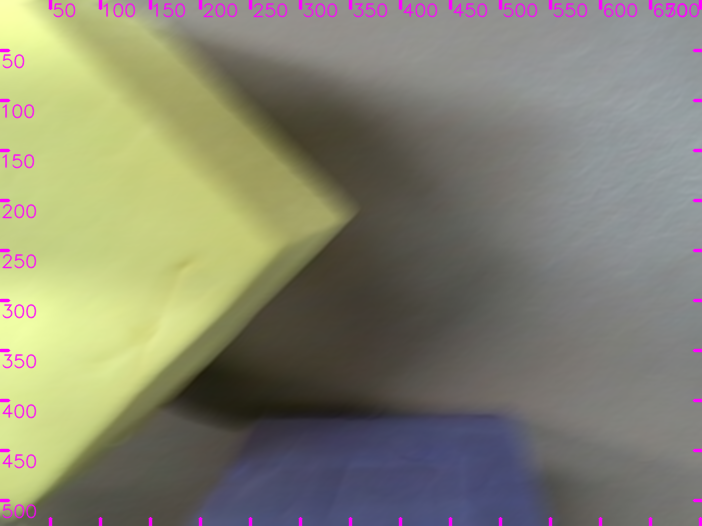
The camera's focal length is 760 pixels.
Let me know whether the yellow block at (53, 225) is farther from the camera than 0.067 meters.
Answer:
yes
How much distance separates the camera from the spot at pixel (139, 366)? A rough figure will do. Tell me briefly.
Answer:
The camera is 0.11 meters from the spot at pixel (139, 366).
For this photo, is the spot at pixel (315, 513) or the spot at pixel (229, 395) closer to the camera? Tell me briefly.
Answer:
The closer one is the spot at pixel (315, 513).
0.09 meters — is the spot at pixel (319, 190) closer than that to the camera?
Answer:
no
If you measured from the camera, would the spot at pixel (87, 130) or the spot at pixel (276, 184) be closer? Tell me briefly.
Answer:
It's the spot at pixel (87, 130).
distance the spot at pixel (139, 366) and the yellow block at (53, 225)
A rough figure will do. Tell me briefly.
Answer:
It's about 0.02 meters.
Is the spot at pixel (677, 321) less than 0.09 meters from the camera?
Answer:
no
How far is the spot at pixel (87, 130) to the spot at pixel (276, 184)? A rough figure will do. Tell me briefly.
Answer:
About 0.03 meters apart.
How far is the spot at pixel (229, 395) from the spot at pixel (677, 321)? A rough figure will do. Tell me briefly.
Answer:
They're about 0.10 meters apart.
